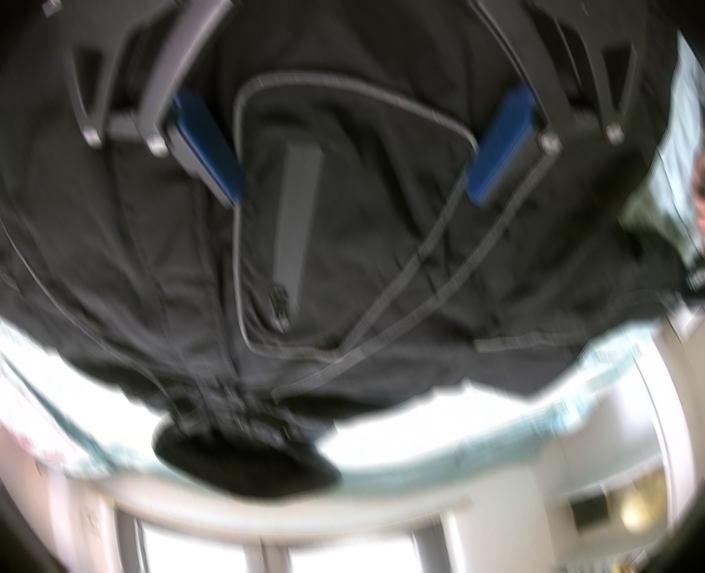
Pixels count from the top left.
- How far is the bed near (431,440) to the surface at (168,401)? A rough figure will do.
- 18 inches
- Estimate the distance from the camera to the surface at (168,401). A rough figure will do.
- 9 inches
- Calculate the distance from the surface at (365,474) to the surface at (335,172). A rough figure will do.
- 30 inches
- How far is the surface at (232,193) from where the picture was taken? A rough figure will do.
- 4 inches
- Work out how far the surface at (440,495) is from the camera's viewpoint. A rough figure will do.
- 25 inches
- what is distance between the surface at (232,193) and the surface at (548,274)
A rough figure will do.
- 6 inches
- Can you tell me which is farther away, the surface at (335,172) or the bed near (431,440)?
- The bed near (431,440)
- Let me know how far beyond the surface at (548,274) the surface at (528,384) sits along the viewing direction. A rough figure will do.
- 3 inches
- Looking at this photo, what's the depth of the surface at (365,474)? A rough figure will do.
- 23 inches
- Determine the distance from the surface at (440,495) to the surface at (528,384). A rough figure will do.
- 29 inches
